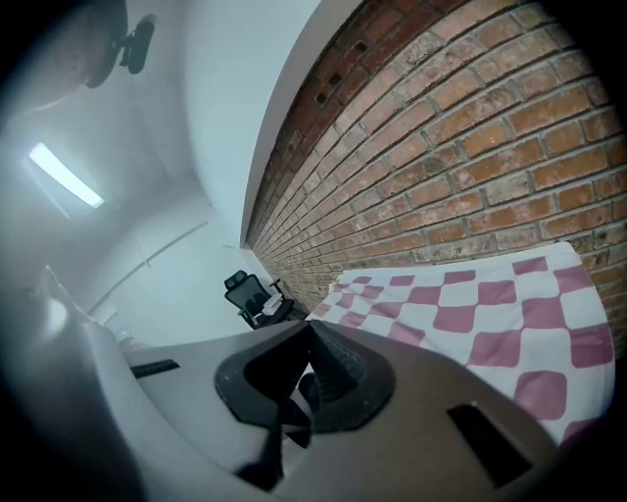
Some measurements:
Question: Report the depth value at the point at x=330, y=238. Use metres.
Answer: 0.705 metres.

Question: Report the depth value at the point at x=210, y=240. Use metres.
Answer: 2.175 metres.

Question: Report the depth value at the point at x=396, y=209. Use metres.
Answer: 0.401 metres.

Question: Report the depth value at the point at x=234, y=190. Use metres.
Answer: 0.918 metres.

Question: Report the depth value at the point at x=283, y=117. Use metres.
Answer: 0.416 metres.

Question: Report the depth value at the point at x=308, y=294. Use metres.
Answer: 1.458 metres.

